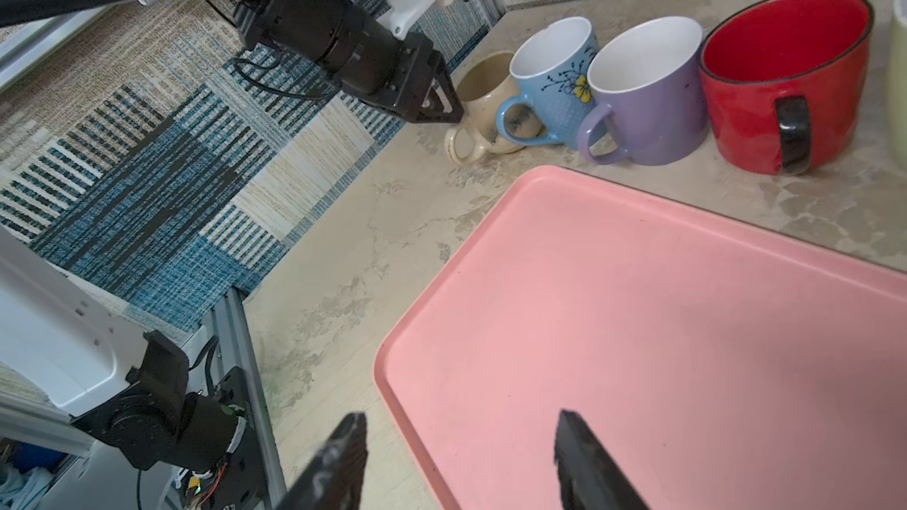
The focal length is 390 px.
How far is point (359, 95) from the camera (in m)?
0.346
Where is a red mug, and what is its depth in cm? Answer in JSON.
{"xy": [786, 53], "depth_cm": 28.4}
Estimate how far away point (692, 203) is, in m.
0.309
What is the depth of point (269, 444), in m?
0.400
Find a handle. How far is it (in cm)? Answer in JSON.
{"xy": [794, 117], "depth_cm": 21.9}
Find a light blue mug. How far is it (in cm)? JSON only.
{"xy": [561, 91], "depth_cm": 35.5}
